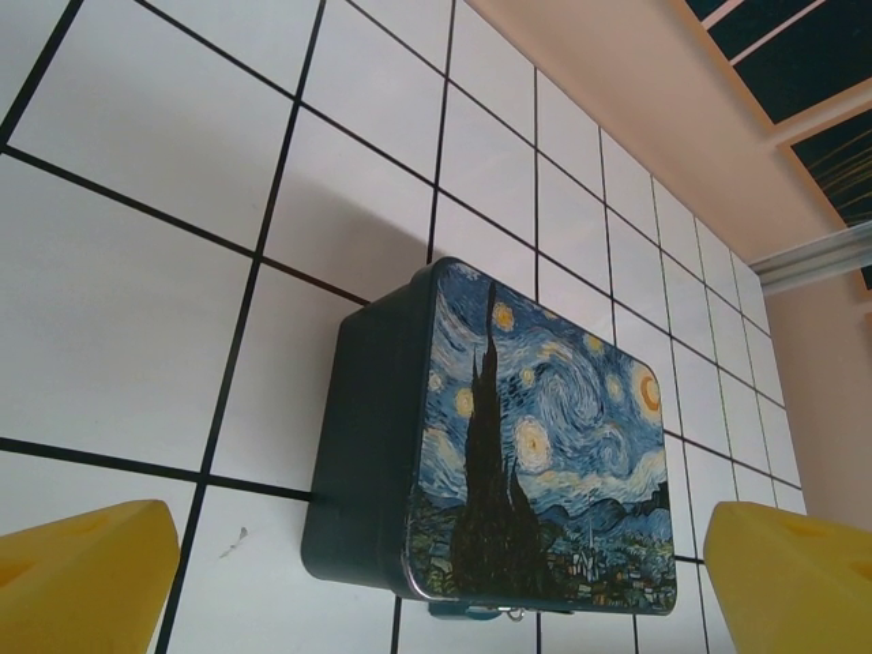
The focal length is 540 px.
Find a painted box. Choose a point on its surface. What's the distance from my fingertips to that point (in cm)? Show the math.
Where the fingertips would meet: at (441, 526), depth ≈ 9.4 cm
Painted box: at (492, 462), depth ≈ 20.5 cm
Ahead = object depth − fingertip depth = 20.5 − 9.4 = 11.1 cm
Right of the fingertips ≈ 2.1 cm
Down from the fingertips ≈ 1.6 cm
Distance = √(ahead² + right² + down²) = √(11.1² + 2.1² + 1.6²) = 11.4 cm
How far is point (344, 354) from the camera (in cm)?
25.3
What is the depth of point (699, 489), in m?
0.469
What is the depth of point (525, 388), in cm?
23.0
